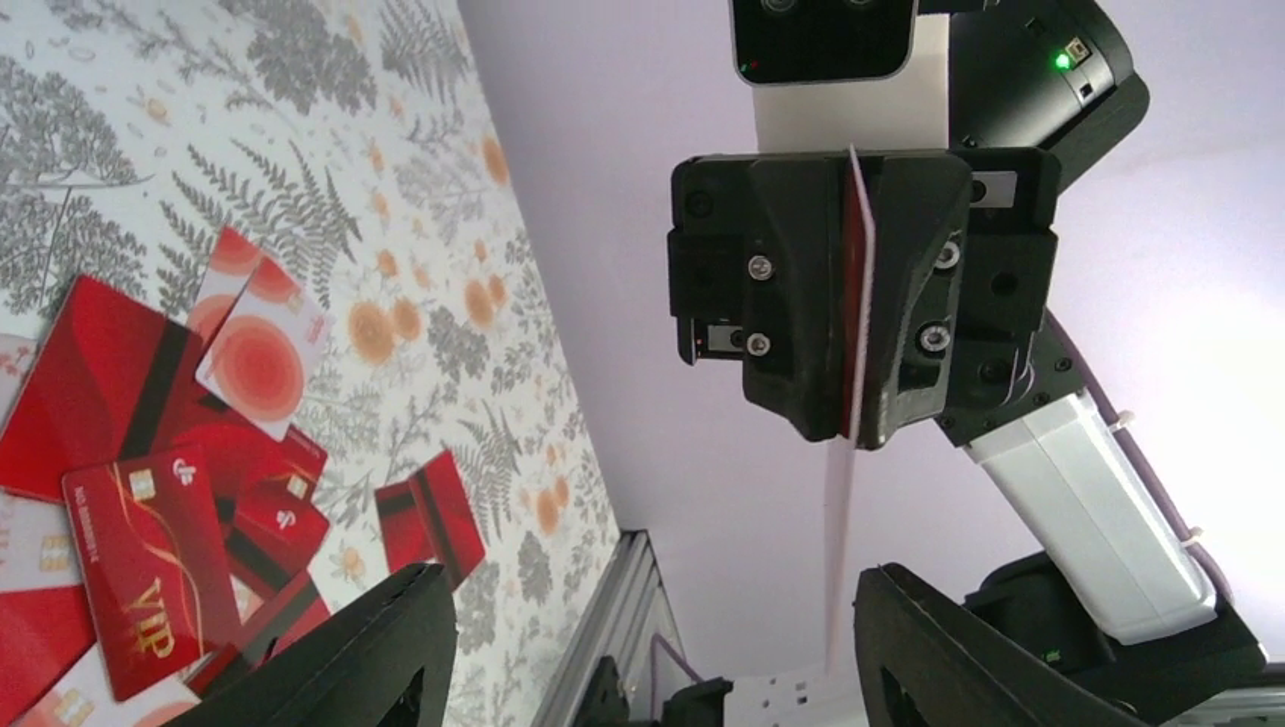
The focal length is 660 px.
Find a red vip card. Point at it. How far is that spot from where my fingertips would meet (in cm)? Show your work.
Where the fingertips would meet: pixel (657, 598), depth ≈ 9.5 cm
Red vip card: pixel (140, 500), depth ≈ 25.5 cm
Forward = object depth - fingertip depth = 25.5 - 9.5 = 16.0 cm
Right of the fingertips ≈ -20.0 cm
Down from the fingertips ≈ 2.0 cm
Straight-line distance = sqrt(forward^2 + right^2 + down^2) = sqrt(16.0^2 + (-20.0)^2 + 2.0^2) = 25.7 cm
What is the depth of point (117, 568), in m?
0.242
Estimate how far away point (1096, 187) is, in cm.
61.1
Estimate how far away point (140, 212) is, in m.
0.283
